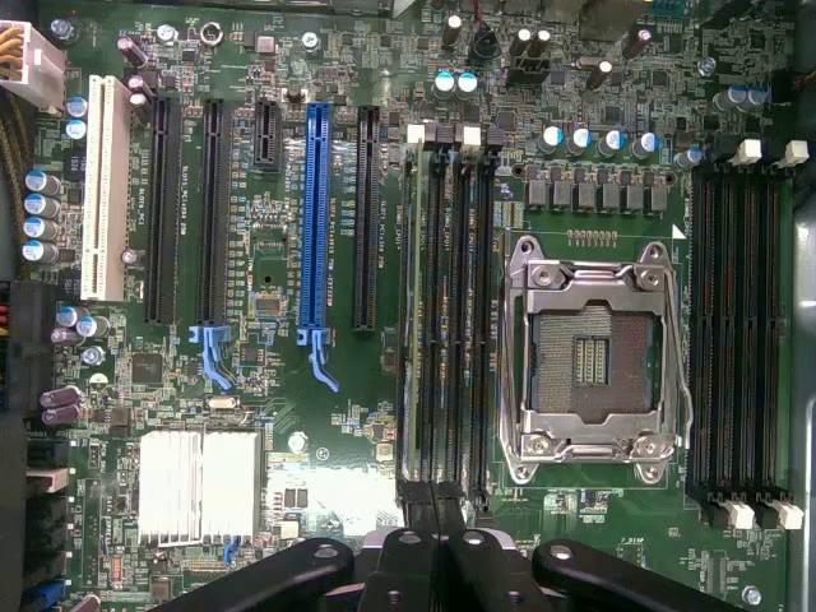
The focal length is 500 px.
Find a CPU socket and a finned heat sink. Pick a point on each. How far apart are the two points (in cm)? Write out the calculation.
CPU socket: at (592, 352), depth ≈ 20.9 cm
Finned heat sink: at (196, 483), depth ≈ 19.4 cm
Difference across the image ≈ 16.7 cm
Depth difference = 20.9 - 19.4 = 1.5 cm
Total distance = √(difference across the image² + depth difference²) = √(16.7² + 1.5²) = 16.8 cm
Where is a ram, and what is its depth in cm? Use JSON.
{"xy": [416, 319], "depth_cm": 20.6}
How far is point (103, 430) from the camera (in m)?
0.201
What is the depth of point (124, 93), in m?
0.196
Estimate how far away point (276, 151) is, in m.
0.203
